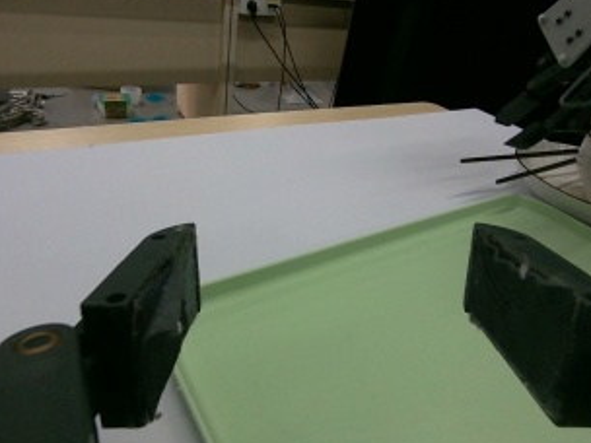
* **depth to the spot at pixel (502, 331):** 8.8 cm.
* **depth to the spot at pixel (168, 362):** 8.2 cm.
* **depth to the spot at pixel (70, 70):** 144.4 cm.
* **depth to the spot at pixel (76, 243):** 28.3 cm.
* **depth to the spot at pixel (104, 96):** 206.0 cm.
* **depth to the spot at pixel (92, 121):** 197.0 cm.
